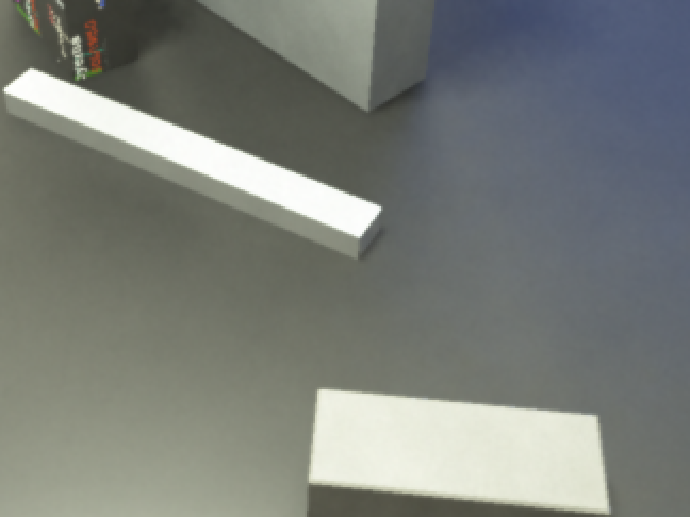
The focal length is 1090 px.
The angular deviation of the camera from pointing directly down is 44 deg.
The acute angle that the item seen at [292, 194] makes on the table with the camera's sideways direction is 28 deg.
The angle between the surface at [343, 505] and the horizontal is 90 deg.
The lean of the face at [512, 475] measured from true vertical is 90 deg.
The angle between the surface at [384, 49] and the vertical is 0 deg.
